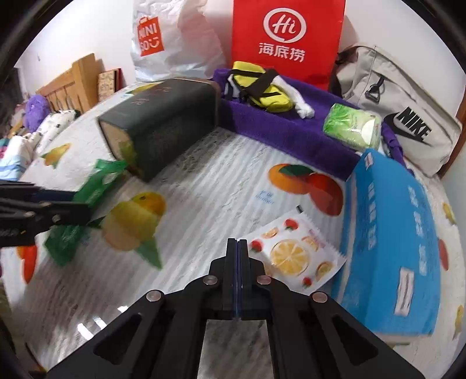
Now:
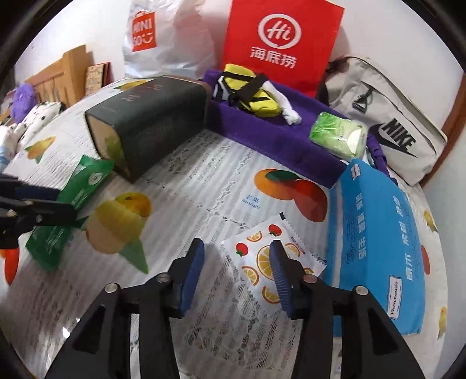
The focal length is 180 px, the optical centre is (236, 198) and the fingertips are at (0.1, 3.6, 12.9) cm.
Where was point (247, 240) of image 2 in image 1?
[262, 236]
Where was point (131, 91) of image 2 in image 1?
[141, 94]
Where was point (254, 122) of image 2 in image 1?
[266, 118]
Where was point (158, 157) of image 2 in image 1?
[172, 157]
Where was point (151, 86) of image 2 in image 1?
[159, 89]
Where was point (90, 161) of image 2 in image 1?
[105, 163]
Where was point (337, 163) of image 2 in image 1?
[351, 155]
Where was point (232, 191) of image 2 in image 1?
[246, 188]
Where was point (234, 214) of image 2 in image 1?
[247, 210]
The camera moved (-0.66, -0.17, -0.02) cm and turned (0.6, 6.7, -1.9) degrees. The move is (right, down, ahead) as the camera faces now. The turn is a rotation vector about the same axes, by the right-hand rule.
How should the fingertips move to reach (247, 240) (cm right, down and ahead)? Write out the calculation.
In image 1: (262, 236)
Lens distortion: small
Corrected for the turn = (262, 236) rotated by (-0.6, -6.7, 1.9) degrees = (240, 238)
Shift in x = 240 - 247 = -7 px, too small to triangulate
Depth by eye ≈ 13.6 cm
Right of the camera = (x - centre x) × depth / focal length = (247 - 236) × 13.6 / 180 = 0.8 cm
Down from the camera = (y - centre y) × depth / focal length = (240 - 198) × 13.6 / 180 = 3.2 cm
Offset = (right, down, depth) - fingertips = (0.8, 3.2, 13.6) - (0.1, 3.6, 12.9) = (0.7, -0.4, 0.7) cm
Would closing now pinch that exact spot? maybe
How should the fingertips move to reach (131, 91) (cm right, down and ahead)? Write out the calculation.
In image 1: (141, 94)
Lens distortion: too large to triangulate
Depth by eye ≈ 13.7 cm
Right of the camera ≈ -10.8 cm
Down from the camera ≈ -11.0 cm
Offset = (right, down, depth) - fingertips = (-10.8, -11.0, 13.7) - (0.1, 3.6, 12.9) = (-10.9, -14.6, 0.8) cm
Would closing now pinch that exact spot? no
